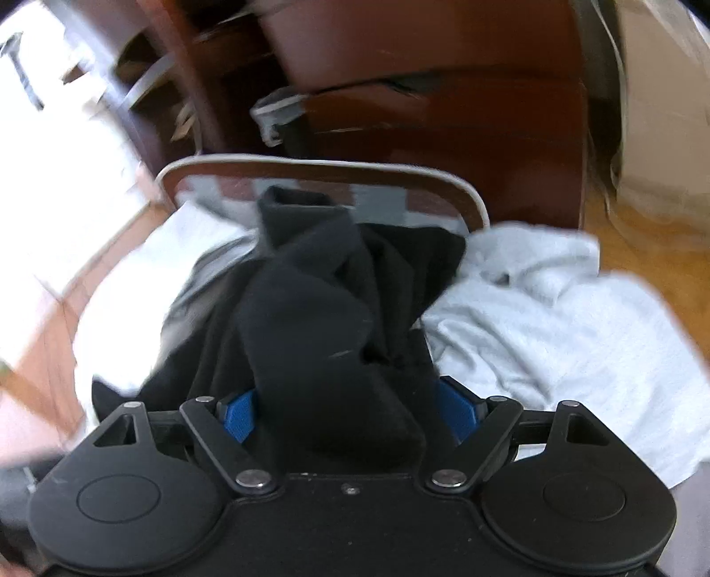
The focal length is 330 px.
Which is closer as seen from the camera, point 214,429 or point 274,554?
point 274,554

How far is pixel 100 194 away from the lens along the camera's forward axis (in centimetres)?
115.4

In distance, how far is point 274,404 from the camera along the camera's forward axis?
125 millimetres

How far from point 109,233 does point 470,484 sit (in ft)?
5.492

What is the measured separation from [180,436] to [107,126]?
171.8cm

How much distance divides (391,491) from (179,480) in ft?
0.132

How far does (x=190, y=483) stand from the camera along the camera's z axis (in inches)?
2.06

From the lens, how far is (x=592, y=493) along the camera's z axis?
0.045 metres

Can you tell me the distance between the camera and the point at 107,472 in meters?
0.049

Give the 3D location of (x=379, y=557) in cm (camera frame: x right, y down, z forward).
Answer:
(0.5, 3.8, 4.1)

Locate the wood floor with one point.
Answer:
(643, 231)

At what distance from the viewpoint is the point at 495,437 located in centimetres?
7.0

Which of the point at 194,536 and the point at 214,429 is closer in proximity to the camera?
the point at 194,536

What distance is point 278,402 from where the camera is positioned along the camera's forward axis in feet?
0.410

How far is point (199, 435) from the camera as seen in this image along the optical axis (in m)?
0.071

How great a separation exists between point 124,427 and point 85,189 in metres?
1.615

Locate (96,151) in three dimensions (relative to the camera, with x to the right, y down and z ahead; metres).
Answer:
(-1.152, -0.721, 1.078)

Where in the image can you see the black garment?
(328, 337)
